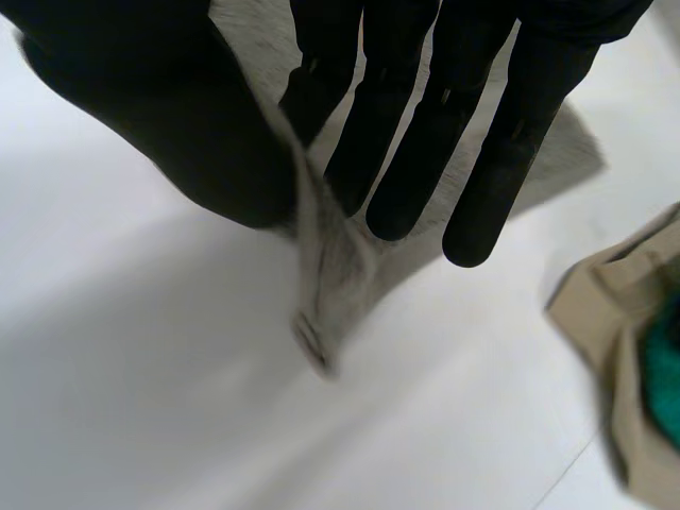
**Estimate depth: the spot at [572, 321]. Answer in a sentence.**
Along the camera's viewing axis, the spot at [572, 321] is 0.277 meters out.

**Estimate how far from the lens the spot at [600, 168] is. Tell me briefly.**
The spot at [600, 168] is at a depth of 0.366 meters.

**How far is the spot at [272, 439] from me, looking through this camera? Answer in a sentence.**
Along the camera's viewing axis, the spot at [272, 439] is 0.201 meters out.

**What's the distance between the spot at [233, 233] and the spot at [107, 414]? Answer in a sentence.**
The direct distance between the spot at [233, 233] and the spot at [107, 414] works out to 0.100 meters.

